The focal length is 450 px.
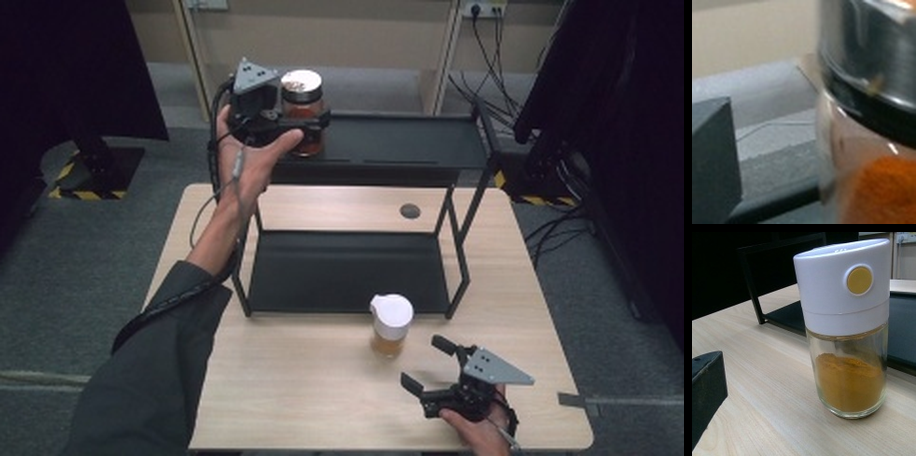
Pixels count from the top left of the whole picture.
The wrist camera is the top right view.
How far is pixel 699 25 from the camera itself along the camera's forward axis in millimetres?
1484

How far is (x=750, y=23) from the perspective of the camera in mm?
1540

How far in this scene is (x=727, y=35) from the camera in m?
1.535

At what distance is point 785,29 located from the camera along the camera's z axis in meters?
1.593

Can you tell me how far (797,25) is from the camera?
5.257ft

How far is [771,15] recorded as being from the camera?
154.9 cm
